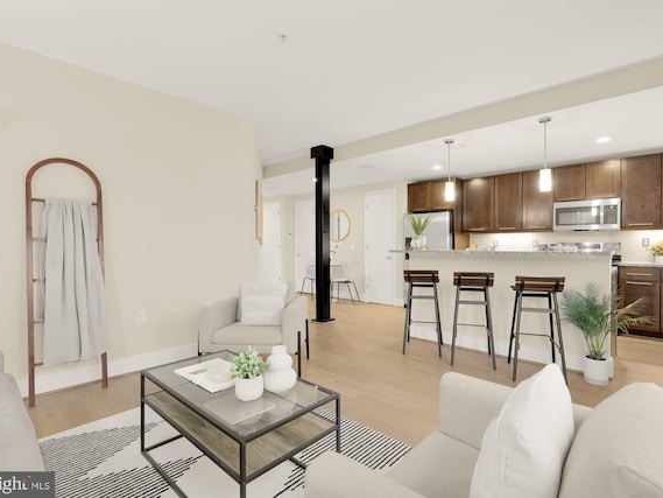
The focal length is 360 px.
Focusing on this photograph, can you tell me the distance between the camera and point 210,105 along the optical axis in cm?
367

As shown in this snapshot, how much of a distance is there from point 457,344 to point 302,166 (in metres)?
3.44

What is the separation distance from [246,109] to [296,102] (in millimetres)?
579

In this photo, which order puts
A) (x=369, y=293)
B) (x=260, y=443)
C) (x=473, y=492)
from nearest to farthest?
(x=473, y=492)
(x=260, y=443)
(x=369, y=293)

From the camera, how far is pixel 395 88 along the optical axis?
3.19 metres

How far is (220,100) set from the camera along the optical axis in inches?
140

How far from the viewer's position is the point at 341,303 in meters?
6.73

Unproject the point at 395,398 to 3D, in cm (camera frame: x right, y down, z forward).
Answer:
(48, 111, 263)

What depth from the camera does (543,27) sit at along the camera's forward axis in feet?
7.43

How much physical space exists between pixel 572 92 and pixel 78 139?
4163mm

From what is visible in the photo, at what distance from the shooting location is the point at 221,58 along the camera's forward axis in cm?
277

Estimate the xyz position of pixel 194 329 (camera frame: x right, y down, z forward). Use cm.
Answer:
(-136, 80, 360)

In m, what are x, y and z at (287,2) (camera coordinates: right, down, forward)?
(-0.26, -1.46, 2.14)

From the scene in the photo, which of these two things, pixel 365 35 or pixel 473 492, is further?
pixel 365 35

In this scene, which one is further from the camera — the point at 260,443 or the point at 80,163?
the point at 80,163

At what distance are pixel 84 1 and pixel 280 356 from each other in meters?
2.36

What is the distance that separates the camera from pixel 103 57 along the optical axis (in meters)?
2.81

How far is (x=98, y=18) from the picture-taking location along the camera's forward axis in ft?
7.64

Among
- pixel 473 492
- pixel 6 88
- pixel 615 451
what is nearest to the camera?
pixel 615 451

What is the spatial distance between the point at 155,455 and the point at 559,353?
126 inches

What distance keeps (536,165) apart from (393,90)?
3210mm

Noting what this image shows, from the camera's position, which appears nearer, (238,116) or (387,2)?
(387,2)

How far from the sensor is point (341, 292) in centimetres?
738
